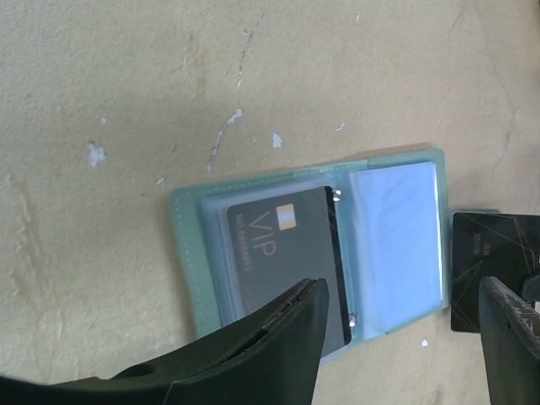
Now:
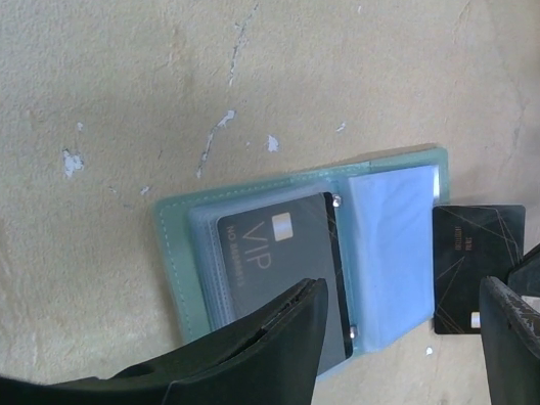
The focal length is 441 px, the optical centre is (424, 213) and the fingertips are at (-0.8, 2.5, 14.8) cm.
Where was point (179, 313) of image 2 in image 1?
[190, 294]
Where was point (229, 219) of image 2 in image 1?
[237, 208]
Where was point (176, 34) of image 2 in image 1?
[190, 39]
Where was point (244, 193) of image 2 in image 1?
[251, 186]
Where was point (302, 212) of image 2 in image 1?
[304, 204]
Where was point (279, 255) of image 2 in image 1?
[283, 243]
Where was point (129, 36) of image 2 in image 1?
[149, 41]
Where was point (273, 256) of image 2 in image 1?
[277, 243]
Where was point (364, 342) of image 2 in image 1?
[363, 330]
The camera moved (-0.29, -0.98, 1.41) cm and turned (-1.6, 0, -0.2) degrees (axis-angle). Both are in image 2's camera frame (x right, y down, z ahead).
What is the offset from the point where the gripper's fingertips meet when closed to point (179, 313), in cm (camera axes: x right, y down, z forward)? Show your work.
Same point in image 1: (190, 294)
Lens distortion: small
Corrected for the turn = (190, 294) rotated by (1.6, 0, 0.2) degrees = (191, 281)
Disparity in y = 281 − 313 = -32 px
Pixels from centre = 281 − 213 = 68 px
Depth = (focal length × move down − pixels from centre × move ahead) / disparity = (441 × (-0.98) − 68 × 1.41) / (-32) = (-432.18 − 95.88) / (-32) = -528.06 / (-32) = 16.5 cm
Right of the camera = (x − centre x) × depth / focal length = (179 − 424) × 16.5 / 441 = -9.2 cm
Down from the camera = (y − centre y) × depth / focal length = (313 − 213) × 16.5 / 441 = 3.7 cm
From the fingertips = (right, down, depth) − fingertips = (-9.2, 3.7, 16.5) − (-0.8, 2.5, 14.8) = (-8.4, 1.2, 1.7) cm
Between the fingers? no
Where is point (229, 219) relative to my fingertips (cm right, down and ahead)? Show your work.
Same point in image 1: (237, 208)
Lens distortion: small
Corrected for the turn = (237, 208) rotated by (1.6, 0, 0.2) degrees = (237, 195)
Disparity in y = 195 − 219 = -24 px
Pixels from centre = 195 − 213 = -18 px
Depth = (focal length × move down − pixels from centre × move ahead) / disparity = (441 × (-0.98) − (-18) × 1.41) / (-24) = (-432.18 − (-25.38)) / (-24) = -406.8 / (-24) = 16.9 cm
Right of the camera = (x − centre x) × depth / focal length = (229 − 424) × 16.9 / 441 = -7.5 cm
Down from the camera = (y − centre y) × depth / focal length = (219 − 213) × 16.9 / 441 = 0.2 cm
From the fingertips = (right, down, depth) − fingertips = (-7.5, 0.2, 16.9) − (-0.8, 2.5, 14.8) = (-6.7, -2.3, 2.1) cm
Between the fingers? no
